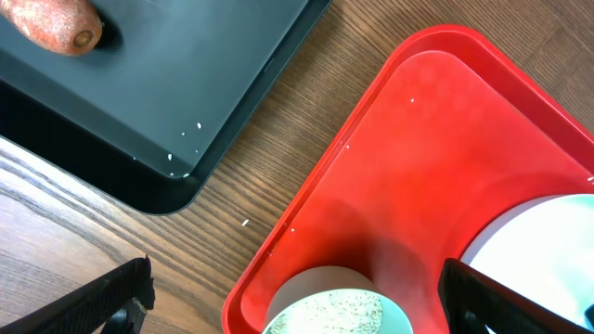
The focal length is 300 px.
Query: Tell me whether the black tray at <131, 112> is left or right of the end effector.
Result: left
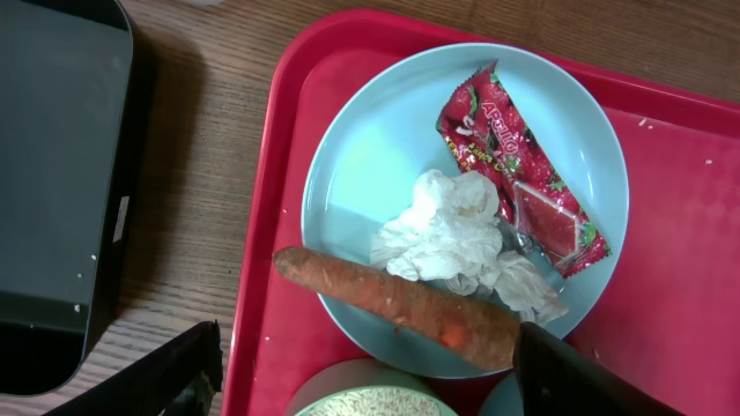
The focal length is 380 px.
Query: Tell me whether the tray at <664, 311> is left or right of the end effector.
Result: right
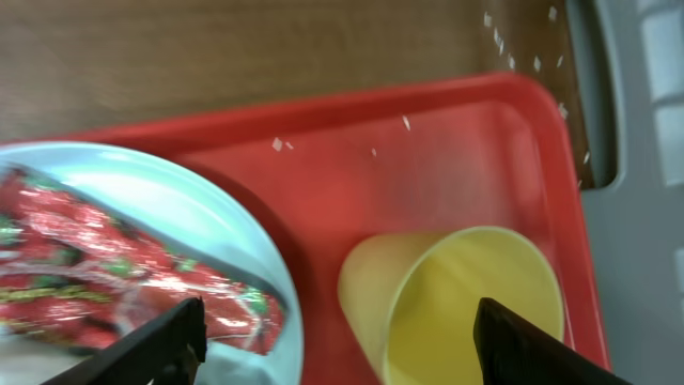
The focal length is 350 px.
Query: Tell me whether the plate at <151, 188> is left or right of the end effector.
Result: left
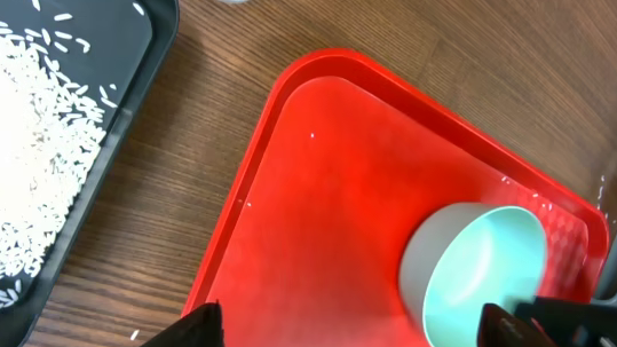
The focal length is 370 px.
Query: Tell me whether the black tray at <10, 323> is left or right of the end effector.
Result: left
